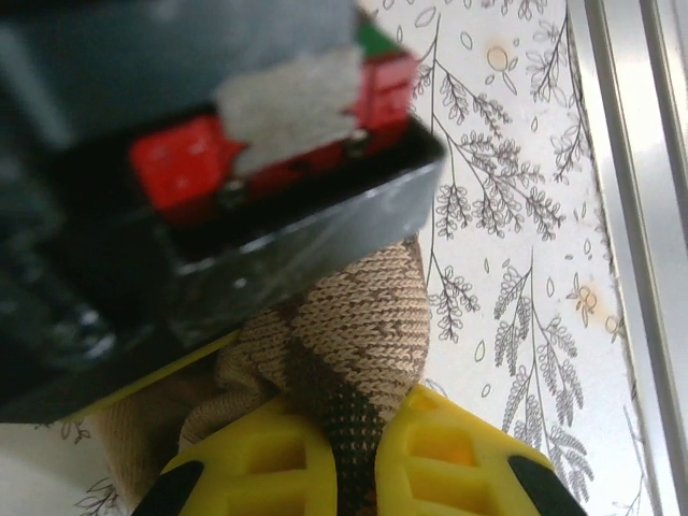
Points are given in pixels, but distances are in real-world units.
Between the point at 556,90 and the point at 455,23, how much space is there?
48mm

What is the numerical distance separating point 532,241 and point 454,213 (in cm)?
3.3

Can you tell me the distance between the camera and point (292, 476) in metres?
0.06

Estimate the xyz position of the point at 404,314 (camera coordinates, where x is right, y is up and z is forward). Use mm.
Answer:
(10, -10, 72)

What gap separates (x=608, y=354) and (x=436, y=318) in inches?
2.87

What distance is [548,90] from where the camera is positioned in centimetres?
16.0

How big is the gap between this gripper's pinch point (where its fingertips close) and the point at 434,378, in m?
0.05

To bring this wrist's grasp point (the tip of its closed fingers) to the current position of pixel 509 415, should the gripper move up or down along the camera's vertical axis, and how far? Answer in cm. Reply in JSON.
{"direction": "down", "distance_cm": 1.9}

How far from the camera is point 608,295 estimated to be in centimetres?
15.9

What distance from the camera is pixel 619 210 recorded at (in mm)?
164

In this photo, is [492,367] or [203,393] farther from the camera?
[492,367]

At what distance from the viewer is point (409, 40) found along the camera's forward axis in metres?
0.14

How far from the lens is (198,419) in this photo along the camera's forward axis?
9.0cm

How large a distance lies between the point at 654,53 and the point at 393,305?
189 mm

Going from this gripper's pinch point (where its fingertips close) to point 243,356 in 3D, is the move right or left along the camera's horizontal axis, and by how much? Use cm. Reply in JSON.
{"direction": "left", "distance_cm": 2.3}

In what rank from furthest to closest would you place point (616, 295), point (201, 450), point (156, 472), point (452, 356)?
point (616, 295)
point (452, 356)
point (156, 472)
point (201, 450)

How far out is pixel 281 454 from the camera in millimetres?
72

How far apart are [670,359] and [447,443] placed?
0.475 feet

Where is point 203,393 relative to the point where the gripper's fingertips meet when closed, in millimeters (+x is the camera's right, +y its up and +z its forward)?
(-37, 1, 9)

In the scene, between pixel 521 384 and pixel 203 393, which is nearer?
pixel 203 393

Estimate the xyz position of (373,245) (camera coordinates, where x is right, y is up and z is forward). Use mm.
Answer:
(2, 1, 38)

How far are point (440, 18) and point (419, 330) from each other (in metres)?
0.13

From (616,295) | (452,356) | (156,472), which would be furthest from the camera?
(616,295)

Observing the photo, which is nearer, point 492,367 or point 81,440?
point 81,440

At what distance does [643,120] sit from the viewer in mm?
172

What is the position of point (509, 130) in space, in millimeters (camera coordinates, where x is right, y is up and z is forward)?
(59, 47, 153)

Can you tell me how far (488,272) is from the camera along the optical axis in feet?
0.48
